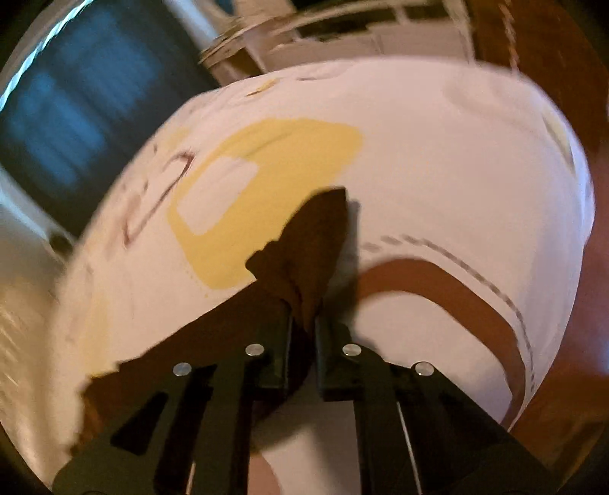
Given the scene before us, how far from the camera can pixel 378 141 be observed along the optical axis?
16.8 cm

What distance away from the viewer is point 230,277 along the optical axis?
6.58 inches

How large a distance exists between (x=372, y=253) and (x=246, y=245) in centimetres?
9.5

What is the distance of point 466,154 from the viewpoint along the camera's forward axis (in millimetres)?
127

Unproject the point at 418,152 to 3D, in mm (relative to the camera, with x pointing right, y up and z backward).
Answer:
(83, 67, -147)

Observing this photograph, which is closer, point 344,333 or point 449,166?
point 344,333

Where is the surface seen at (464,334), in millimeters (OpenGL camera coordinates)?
(72, -40, -80)

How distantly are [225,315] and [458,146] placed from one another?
0.676ft

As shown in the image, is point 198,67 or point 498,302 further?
point 198,67

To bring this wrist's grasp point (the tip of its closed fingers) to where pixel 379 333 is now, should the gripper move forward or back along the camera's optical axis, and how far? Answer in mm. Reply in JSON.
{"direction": "back", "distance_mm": 28}

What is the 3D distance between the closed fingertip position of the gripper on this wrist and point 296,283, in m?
0.015

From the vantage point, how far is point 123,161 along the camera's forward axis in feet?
6.860

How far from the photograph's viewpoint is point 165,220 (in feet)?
0.949

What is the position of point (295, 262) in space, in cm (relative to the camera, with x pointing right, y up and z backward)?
(-0.5, -1.1, -13.8)

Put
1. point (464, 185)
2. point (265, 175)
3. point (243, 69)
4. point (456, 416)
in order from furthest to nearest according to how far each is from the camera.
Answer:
point (243, 69), point (265, 175), point (464, 185), point (456, 416)

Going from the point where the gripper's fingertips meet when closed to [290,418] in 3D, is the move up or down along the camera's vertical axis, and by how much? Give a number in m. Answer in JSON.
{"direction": "down", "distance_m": 0.053}

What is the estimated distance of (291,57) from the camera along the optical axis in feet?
4.476

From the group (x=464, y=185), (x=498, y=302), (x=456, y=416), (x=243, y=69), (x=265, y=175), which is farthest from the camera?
(x=243, y=69)

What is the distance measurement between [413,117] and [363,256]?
0.139 metres

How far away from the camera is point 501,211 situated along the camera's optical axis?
0.323 ft

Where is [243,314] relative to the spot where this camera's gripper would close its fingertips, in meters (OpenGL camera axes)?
(-0.040, -0.008, -0.012)

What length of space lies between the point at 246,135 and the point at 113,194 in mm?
1259

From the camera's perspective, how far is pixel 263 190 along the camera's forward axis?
0.199 meters

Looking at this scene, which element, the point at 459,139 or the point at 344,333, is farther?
the point at 459,139

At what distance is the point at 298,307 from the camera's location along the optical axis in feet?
0.396

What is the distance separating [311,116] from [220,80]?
3009 mm

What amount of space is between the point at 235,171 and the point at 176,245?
0.352 ft
